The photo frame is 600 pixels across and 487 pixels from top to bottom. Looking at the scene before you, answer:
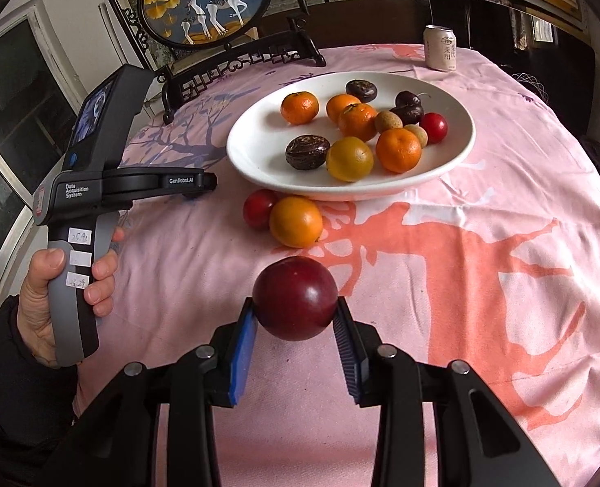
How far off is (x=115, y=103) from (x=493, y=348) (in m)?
0.282

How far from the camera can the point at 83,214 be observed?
0.383 ft

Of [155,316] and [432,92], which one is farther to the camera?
[432,92]

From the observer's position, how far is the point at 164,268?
0.207 metres

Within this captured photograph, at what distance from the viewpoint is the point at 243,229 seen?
0.209 meters

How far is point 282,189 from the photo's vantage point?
0.568 ft

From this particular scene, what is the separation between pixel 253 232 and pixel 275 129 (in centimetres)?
15.0

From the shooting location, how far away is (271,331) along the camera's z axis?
4.34 inches

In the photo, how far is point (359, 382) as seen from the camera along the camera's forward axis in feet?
0.215

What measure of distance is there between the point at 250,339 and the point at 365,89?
0.302m

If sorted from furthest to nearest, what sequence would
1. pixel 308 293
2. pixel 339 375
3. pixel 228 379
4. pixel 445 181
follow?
pixel 445 181
pixel 339 375
pixel 308 293
pixel 228 379

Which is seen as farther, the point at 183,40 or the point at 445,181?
the point at 183,40

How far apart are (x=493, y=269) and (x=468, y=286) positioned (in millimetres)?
24

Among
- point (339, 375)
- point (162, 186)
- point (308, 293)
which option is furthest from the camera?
point (162, 186)

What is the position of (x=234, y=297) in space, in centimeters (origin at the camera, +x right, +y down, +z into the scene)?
(-4.7, 3.9, 17.2)

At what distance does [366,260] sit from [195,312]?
0.424 ft

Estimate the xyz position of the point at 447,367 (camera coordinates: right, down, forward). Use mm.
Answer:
(49, 41, 65)

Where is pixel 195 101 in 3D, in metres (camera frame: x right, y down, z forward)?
(-0.253, -0.344, 0.499)

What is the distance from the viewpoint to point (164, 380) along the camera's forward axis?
63 millimetres

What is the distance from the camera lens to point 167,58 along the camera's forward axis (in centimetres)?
114.0

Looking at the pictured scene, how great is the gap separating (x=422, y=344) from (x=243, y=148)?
0.233 metres

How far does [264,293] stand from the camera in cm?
10.5

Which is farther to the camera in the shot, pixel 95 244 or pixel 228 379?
pixel 95 244
